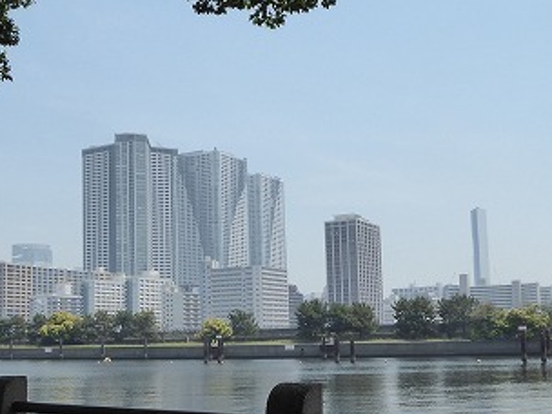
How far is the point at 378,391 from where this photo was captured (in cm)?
5930

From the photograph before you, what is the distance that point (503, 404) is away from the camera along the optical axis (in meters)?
47.7

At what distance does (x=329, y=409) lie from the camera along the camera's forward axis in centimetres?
4431

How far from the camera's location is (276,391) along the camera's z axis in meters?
4.55

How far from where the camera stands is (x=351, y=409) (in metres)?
43.7
